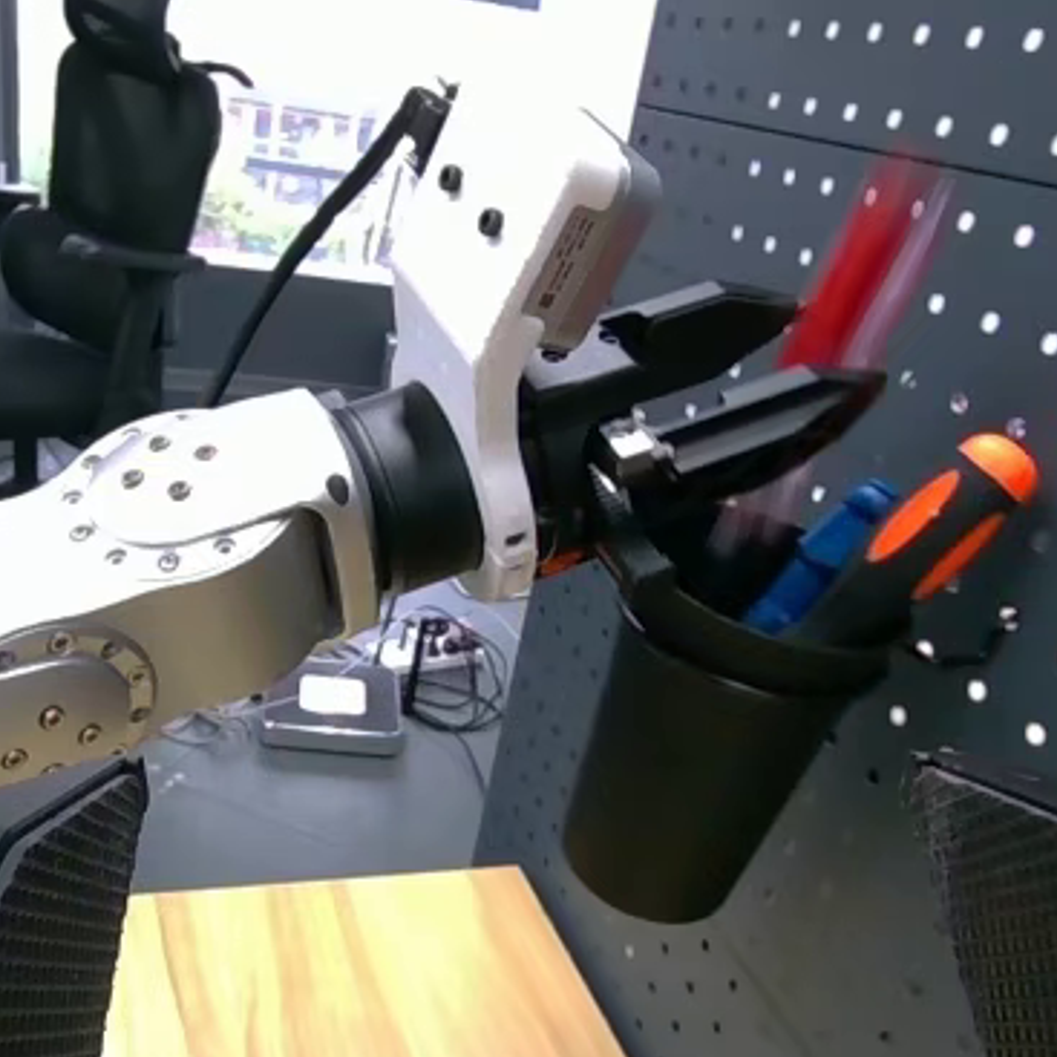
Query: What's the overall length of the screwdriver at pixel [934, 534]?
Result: 7.1 centimetres
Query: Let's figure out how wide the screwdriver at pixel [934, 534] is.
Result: 2.3 centimetres
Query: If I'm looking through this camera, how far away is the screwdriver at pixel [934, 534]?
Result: 29.9 centimetres
